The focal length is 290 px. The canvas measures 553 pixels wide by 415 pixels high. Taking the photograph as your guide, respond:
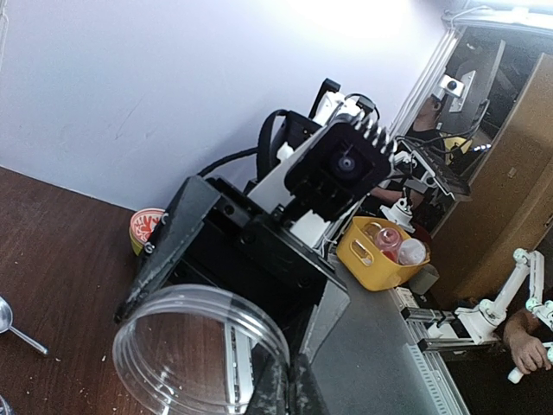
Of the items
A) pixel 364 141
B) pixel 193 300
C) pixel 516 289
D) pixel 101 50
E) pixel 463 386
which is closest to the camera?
pixel 193 300

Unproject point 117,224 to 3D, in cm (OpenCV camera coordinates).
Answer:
(-35.1, 1.7, 54.8)

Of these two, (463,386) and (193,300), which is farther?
(463,386)

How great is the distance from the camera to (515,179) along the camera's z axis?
1.891m

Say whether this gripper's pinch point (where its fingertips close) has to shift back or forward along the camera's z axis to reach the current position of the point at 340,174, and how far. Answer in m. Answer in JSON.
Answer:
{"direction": "forward", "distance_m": 0.042}

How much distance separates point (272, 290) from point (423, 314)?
0.743m

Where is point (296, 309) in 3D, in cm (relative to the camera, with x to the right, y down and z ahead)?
(0.7, 5.3, 15.8)

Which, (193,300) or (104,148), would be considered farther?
(104,148)

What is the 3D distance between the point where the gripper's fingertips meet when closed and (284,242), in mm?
75

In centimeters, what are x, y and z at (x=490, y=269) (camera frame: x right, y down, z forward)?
(177.7, 45.5, 204.3)

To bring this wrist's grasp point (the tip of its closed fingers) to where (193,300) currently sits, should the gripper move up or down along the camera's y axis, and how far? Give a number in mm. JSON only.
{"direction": "up", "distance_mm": 26}

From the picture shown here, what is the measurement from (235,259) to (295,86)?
0.536m

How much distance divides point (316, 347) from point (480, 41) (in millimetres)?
754

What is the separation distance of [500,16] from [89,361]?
0.953 metres

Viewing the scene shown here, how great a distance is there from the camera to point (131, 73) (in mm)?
511

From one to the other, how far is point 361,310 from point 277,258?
0.592 m

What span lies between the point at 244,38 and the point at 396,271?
66.5cm

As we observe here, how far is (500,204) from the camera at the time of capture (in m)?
1.997

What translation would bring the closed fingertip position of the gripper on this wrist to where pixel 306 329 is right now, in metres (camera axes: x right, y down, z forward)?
(0.009, -0.001, 0.033)

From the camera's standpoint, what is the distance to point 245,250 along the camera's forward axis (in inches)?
6.31

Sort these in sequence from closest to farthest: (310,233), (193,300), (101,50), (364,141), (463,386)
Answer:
(193,300)
(364,141)
(310,233)
(101,50)
(463,386)

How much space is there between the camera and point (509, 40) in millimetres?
407

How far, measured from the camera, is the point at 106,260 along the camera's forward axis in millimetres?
462

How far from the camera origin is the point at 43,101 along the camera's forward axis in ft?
1.587

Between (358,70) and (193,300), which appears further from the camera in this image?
(358,70)

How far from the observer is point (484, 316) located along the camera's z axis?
0.742 metres

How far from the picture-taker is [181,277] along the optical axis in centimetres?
16.3
